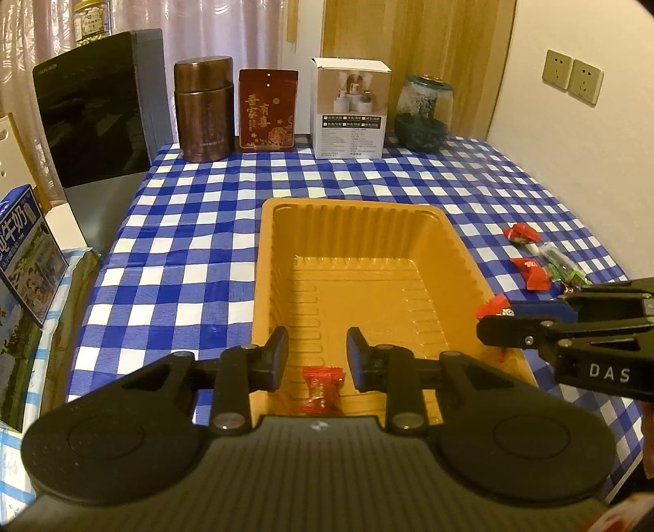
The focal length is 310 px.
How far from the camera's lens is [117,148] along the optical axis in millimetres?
623

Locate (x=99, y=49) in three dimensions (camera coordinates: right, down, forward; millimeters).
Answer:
(-501, -480, 435)

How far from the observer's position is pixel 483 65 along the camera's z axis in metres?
0.590

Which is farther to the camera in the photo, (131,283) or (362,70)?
(362,70)

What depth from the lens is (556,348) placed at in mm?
102

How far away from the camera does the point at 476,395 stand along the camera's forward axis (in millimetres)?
64

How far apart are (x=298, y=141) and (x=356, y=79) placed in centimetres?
19.8

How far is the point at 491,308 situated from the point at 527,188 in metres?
0.568

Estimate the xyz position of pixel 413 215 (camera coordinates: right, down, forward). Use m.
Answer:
(0.114, -0.051, 0.348)

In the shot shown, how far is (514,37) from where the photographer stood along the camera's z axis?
0.518m

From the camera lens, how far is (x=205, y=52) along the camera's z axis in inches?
43.69

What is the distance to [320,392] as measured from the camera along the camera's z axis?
0.226 meters

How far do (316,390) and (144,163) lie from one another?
0.728m

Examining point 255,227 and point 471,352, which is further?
point 255,227

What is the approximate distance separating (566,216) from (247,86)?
0.693 metres

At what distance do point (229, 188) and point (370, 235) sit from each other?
0.244 meters

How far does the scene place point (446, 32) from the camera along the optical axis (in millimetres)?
523

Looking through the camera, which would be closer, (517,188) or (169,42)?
(517,188)

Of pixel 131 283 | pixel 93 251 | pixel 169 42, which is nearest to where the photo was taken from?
pixel 131 283

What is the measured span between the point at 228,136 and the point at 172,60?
102.6cm

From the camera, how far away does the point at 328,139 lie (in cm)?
53.9

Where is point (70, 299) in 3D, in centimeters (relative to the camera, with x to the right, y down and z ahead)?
(-66.5, 11.1, 61.6)

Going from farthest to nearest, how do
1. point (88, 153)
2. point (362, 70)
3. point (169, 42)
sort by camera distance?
1. point (169, 42)
2. point (88, 153)
3. point (362, 70)
